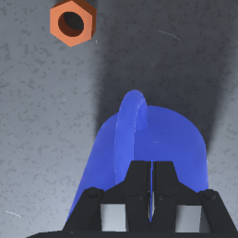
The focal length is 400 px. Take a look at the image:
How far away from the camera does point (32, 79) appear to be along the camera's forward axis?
0.941 ft

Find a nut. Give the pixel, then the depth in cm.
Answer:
[65,28], 25.6 cm

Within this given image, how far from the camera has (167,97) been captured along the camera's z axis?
0.911ft

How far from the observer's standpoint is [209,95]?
272 millimetres

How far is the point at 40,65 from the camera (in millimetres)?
280

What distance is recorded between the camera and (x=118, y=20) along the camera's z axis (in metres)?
0.254

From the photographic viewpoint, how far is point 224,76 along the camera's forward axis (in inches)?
10.35
